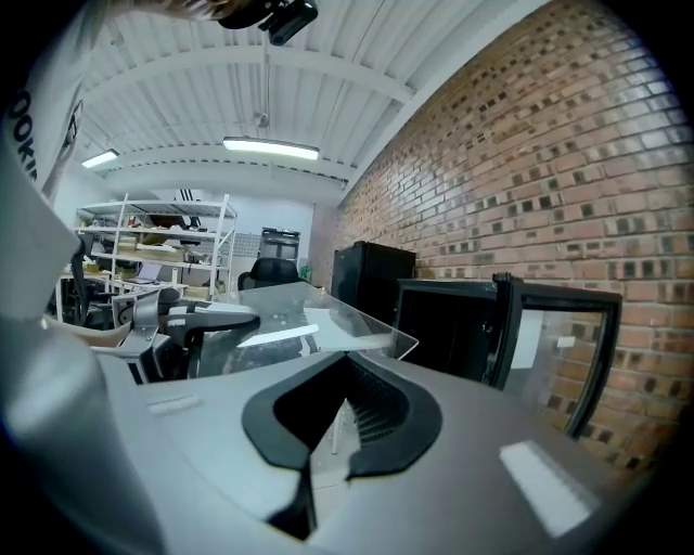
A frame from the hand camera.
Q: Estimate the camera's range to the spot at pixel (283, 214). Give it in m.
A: Approx. 5.01 meters
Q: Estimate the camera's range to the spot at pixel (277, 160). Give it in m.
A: Approx. 2.18 meters
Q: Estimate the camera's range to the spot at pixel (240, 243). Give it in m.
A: Approx. 2.91 meters
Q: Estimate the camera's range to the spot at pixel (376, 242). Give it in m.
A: Approx. 1.46 meters
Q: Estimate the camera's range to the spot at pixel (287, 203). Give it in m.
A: Approx. 5.06 meters
